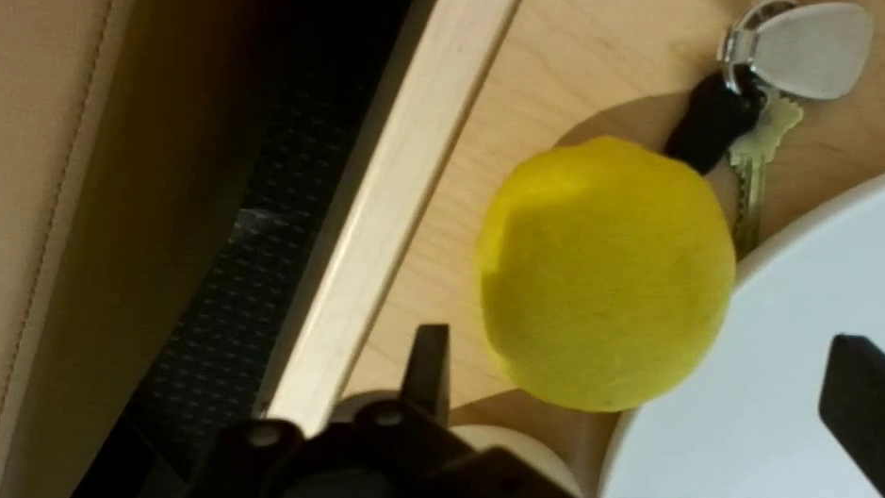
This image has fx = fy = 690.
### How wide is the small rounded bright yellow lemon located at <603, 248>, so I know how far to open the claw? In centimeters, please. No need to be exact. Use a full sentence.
The true width of the small rounded bright yellow lemon located at <603, 248> is 7 cm.

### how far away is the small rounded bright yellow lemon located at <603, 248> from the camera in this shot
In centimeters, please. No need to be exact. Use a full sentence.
The estimated depth of the small rounded bright yellow lemon located at <603, 248> from the camera is 17 cm.

